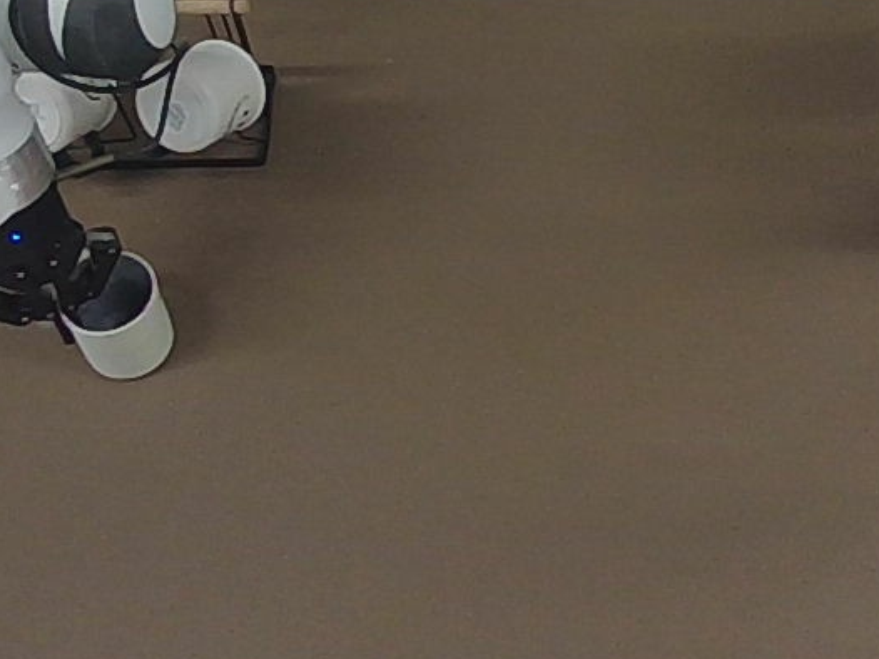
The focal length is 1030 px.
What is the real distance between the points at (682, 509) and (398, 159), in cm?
46.5
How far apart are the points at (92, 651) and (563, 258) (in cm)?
52.2
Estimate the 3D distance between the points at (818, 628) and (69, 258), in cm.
67.3
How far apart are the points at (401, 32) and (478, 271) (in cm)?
34.2
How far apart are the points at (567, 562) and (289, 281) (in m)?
0.378
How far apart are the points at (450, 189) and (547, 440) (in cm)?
29.2
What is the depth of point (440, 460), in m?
0.900
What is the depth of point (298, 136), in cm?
111.0
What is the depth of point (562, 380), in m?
0.948
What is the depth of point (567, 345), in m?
0.968
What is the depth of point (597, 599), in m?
0.837
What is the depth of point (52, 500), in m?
0.873
